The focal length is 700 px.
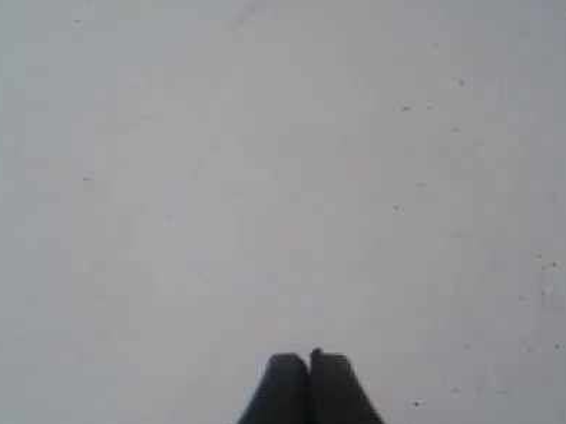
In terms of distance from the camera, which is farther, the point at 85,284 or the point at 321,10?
the point at 321,10

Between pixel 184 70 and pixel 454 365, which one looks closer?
pixel 454 365

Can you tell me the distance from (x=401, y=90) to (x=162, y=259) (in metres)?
0.16

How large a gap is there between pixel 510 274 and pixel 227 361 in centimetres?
12.2

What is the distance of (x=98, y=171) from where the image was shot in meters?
0.32

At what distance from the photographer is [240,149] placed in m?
0.34

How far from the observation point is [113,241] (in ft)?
0.96

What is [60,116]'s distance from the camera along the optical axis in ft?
1.13

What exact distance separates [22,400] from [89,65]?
19.4 cm

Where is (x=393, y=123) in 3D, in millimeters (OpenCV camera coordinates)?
(55, -44, 352)

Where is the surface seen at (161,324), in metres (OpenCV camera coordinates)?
(-0.046, 0.042, 0.266)

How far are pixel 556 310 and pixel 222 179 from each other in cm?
15.2

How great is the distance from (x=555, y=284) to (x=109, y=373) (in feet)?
0.58

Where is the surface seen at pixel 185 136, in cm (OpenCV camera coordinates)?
(-4.7, -3.6, 34.0)

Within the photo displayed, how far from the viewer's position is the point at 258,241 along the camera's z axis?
0.30 meters

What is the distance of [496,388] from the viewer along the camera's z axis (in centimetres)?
25.2

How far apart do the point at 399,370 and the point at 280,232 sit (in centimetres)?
7.9

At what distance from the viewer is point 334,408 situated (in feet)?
0.31

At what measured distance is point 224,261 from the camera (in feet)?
0.94

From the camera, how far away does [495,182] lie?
1.067ft
